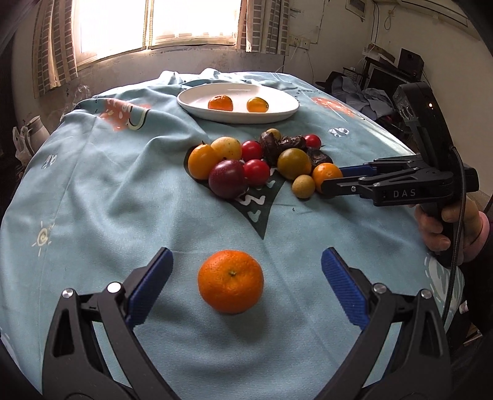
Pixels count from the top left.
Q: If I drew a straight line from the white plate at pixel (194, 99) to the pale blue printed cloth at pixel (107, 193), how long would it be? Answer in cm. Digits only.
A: 29.2
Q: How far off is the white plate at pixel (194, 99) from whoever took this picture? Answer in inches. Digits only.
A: 14.7
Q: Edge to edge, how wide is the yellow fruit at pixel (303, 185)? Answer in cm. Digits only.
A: 2.6
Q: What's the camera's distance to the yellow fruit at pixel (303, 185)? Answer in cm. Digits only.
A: 19.6
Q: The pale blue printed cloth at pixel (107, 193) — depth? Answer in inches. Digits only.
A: 7.0
